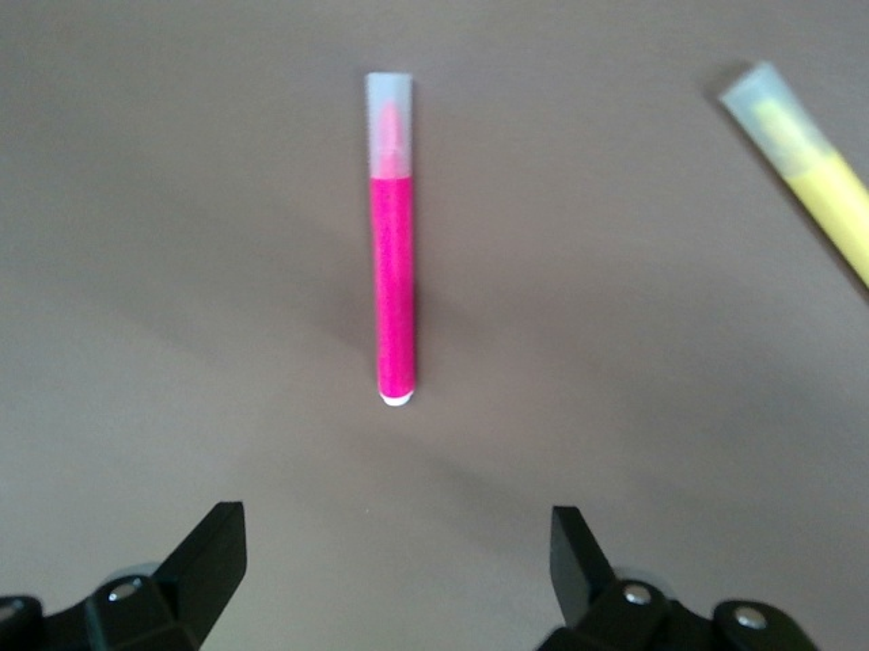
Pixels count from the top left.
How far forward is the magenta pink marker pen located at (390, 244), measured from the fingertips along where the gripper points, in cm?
Approx. 4.8 cm.

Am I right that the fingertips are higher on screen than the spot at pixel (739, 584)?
Yes.

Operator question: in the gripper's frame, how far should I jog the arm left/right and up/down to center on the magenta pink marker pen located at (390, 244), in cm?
Shift 0.7 cm left and 8.6 cm up.

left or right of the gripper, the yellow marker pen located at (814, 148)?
From what I can see, right.

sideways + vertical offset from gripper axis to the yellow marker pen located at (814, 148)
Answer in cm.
Shift 13.2 cm right and 11.6 cm up.

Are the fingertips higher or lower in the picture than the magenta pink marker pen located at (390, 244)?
The fingertips are lower in the picture.

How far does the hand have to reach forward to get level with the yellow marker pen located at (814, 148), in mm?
About 16 mm, forward only.

